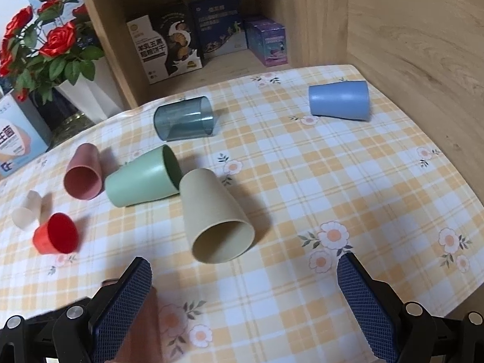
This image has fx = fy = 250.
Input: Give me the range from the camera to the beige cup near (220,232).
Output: Around 30 centimeters.
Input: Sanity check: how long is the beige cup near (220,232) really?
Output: Around 12 centimeters.
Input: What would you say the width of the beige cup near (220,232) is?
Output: Around 6 centimeters.
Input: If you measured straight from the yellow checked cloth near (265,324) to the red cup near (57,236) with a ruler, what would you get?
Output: Around 32 centimeters.
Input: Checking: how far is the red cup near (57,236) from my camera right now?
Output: Around 30 centimeters.
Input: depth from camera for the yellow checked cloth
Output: Around 23 centimeters.
